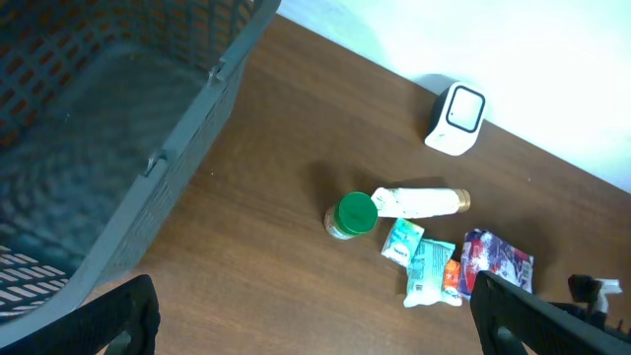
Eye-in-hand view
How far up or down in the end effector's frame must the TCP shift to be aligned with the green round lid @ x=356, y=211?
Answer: 19.6 centimetres down.
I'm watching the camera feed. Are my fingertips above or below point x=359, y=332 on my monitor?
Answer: Above.
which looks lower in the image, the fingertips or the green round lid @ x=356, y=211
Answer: The fingertips.
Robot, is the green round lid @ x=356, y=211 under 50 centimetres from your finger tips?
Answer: Yes.
